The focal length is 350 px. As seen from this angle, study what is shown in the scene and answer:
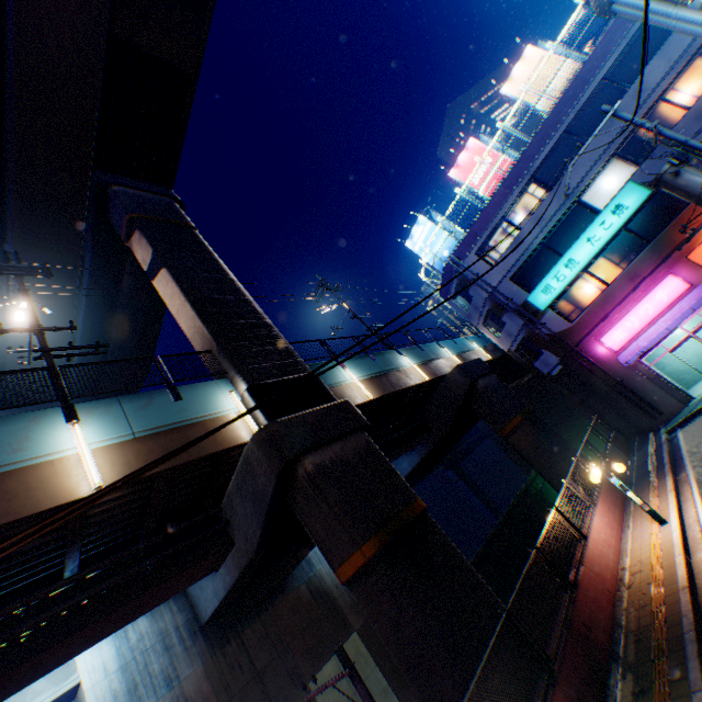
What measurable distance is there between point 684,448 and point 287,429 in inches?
646

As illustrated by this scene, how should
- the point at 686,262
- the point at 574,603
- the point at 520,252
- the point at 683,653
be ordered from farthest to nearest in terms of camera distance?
the point at 520,252 > the point at 686,262 > the point at 574,603 > the point at 683,653

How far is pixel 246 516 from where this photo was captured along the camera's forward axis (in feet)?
35.7

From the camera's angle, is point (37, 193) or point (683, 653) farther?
point (37, 193)

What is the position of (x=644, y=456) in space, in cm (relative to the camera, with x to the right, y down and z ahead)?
(1391, 502, 1664)

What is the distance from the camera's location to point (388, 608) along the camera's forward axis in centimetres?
841

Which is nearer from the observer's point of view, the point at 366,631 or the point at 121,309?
the point at 366,631

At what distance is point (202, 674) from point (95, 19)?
2435 centimetres

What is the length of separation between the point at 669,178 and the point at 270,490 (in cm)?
1500

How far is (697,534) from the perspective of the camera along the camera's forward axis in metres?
9.41

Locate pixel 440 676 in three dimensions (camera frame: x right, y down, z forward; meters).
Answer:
(1.95, 7.10, 7.66)

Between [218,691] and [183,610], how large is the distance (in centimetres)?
299

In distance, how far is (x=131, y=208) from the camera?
16344 millimetres

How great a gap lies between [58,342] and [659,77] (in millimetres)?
35184

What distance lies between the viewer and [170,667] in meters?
12.5

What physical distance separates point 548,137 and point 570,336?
467 inches

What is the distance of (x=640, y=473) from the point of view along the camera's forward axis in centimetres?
1538

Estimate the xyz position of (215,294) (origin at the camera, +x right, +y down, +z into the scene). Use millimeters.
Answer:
(-5533, -2307, 14336)

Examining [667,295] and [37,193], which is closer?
[37,193]

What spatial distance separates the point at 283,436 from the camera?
10188 mm

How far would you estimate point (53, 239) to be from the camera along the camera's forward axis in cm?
1684

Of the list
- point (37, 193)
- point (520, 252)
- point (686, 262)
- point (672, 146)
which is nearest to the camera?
point (672, 146)

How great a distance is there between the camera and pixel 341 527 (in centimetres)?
910
